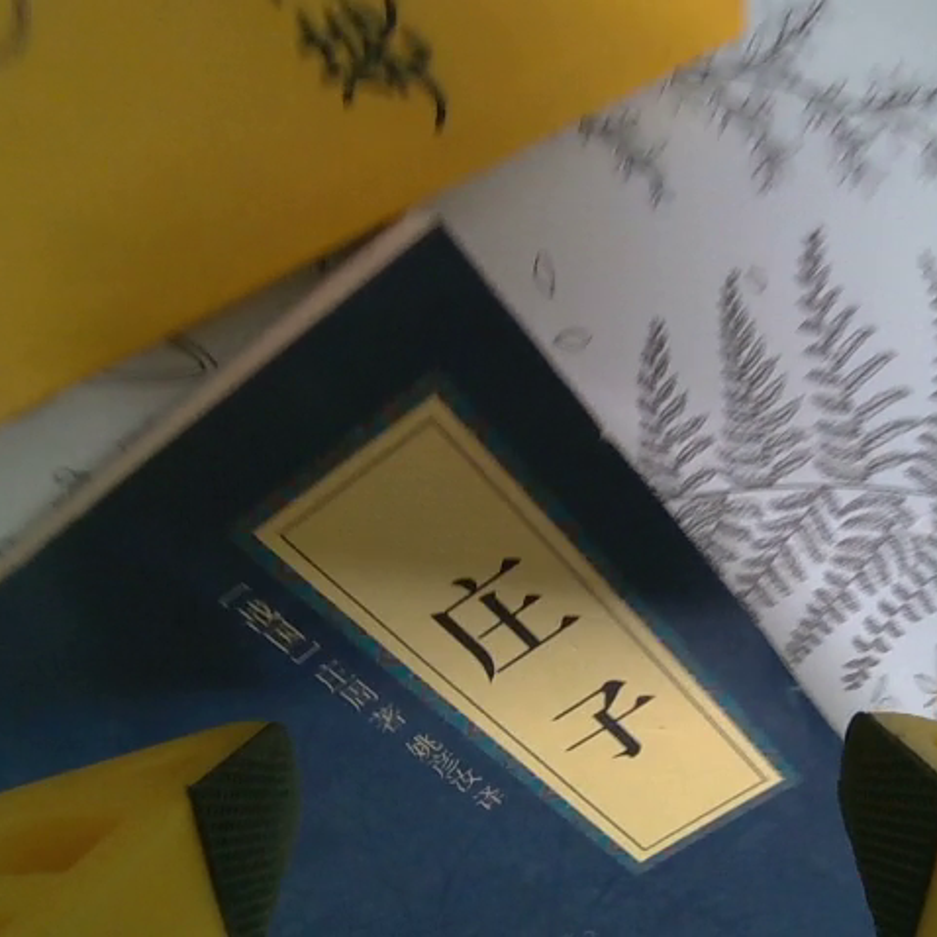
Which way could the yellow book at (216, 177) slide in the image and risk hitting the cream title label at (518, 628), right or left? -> right
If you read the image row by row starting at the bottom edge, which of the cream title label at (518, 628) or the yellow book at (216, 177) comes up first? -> the cream title label
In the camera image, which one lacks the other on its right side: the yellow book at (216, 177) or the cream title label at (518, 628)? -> the cream title label
